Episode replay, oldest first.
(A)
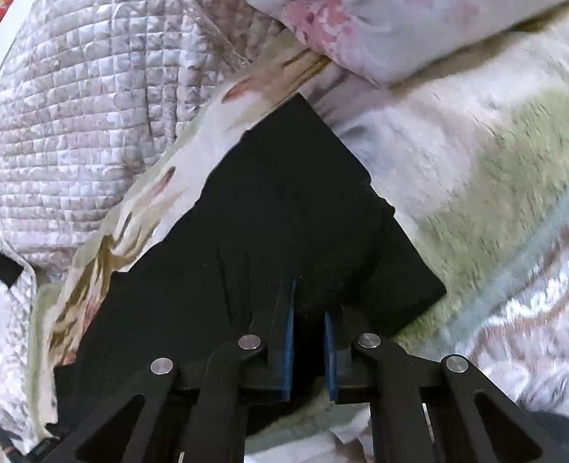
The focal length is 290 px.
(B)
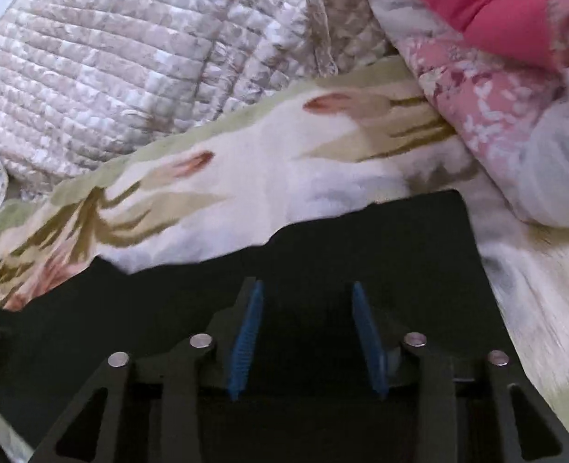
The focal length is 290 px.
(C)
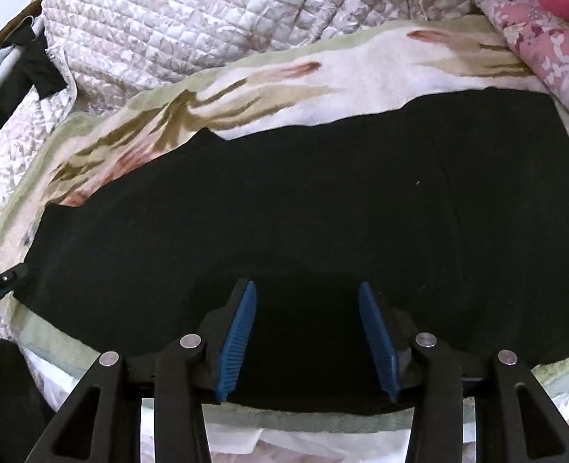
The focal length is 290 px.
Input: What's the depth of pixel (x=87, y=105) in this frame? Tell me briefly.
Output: Estimated at 53cm.
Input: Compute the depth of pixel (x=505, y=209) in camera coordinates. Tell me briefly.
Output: Approximately 11cm.
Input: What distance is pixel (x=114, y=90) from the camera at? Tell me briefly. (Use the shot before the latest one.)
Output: Around 37cm.
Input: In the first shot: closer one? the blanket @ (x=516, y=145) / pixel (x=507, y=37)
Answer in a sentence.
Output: I'd say the blanket @ (x=516, y=145).
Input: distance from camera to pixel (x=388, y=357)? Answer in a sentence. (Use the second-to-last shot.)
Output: The camera is 7cm from pixel (x=388, y=357).
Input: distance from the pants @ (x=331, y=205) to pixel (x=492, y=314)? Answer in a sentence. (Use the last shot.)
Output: It comes to 10cm.
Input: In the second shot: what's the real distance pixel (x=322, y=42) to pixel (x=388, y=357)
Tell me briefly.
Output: Close to 42cm.
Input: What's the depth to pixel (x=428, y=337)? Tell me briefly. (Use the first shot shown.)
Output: 11cm.
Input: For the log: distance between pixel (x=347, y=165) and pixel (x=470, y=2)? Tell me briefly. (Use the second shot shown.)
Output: Roughly 19cm in a straight line.
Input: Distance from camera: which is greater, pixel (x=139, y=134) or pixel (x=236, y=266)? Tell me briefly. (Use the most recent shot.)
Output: Pixel (x=139, y=134), I'd say.
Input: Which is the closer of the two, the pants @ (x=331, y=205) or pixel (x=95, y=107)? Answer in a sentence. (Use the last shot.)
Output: It's the pants @ (x=331, y=205).
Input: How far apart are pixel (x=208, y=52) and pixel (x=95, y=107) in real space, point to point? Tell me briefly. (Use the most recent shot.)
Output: Just about 35cm.
